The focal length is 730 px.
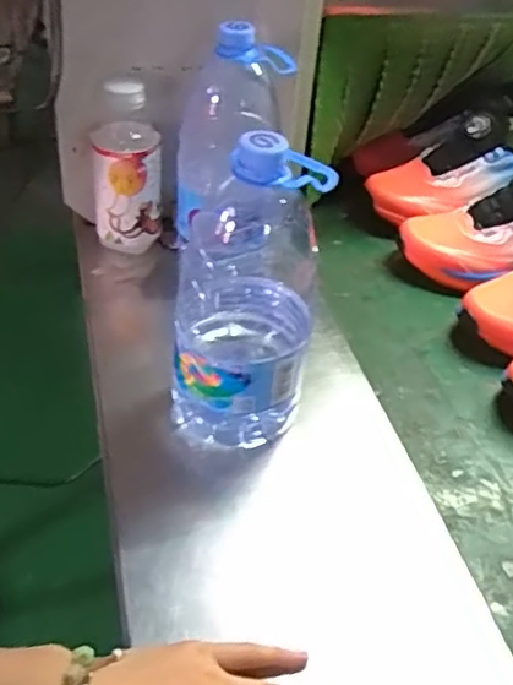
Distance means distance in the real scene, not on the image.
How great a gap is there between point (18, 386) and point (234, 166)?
4.350 ft

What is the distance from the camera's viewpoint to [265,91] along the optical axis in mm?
646

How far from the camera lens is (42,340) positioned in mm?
1631

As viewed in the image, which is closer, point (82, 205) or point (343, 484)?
point (343, 484)

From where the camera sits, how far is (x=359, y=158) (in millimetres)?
908

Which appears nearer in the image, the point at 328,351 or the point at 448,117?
the point at 328,351

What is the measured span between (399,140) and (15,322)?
3.335ft

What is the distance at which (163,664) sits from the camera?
43.3 cm

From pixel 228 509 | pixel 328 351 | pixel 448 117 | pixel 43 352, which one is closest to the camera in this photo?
pixel 228 509

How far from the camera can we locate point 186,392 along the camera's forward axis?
55.1cm

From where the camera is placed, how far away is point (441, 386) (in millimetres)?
700

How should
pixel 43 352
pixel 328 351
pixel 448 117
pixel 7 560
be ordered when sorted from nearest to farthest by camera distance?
pixel 328 351, pixel 448 117, pixel 7 560, pixel 43 352

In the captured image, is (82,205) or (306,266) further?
(82,205)

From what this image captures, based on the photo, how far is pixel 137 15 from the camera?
0.699 m

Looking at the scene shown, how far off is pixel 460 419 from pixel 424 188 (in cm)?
31.8

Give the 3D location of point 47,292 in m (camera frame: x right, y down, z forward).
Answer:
(-0.458, -0.111, 1.584)

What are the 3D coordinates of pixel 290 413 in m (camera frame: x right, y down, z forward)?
(0.027, 0.055, 0.580)

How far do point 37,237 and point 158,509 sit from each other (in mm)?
1288

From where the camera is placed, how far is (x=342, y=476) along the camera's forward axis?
1.906 feet

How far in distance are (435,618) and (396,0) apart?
0.579 meters

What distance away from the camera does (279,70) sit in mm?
635

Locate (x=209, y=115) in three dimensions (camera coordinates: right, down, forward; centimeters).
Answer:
(-4.3, -20.8, 65.3)

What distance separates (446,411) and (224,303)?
0.248 metres
